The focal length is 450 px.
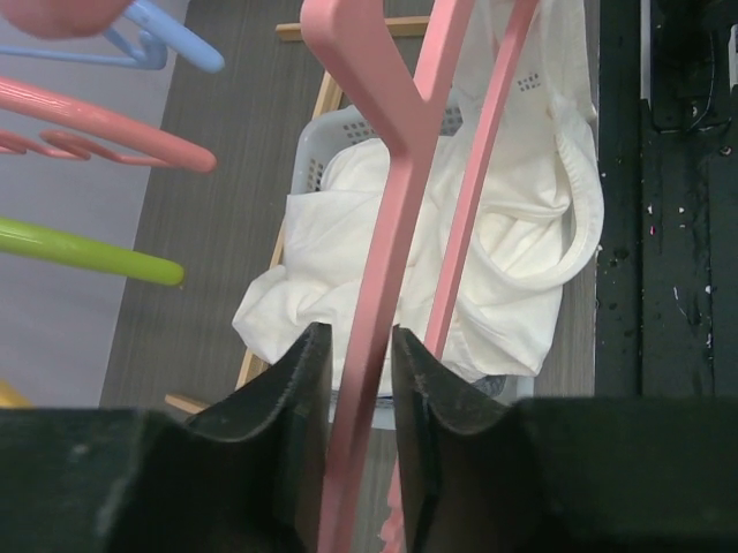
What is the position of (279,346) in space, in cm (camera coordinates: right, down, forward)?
(-8.5, 6.3, 42.5)

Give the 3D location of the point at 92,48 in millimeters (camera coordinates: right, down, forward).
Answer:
(-420, -349, 678)

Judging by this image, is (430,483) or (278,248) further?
(278,248)

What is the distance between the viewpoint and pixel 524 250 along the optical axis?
0.394m

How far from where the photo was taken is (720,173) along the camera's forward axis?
459 mm

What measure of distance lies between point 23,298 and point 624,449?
75.2 centimetres

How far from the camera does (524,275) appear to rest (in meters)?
0.386

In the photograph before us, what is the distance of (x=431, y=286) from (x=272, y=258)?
0.921 ft

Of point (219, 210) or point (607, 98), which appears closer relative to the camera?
point (607, 98)

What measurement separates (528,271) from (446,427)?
0.350 meters

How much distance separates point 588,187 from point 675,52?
0.246 metres

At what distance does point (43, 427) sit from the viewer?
0.109 feet

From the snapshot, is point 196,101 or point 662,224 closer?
point 662,224

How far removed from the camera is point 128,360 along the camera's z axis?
0.706 m

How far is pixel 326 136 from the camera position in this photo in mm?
543

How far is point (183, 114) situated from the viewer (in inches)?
30.96

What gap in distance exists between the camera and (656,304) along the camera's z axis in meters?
0.458
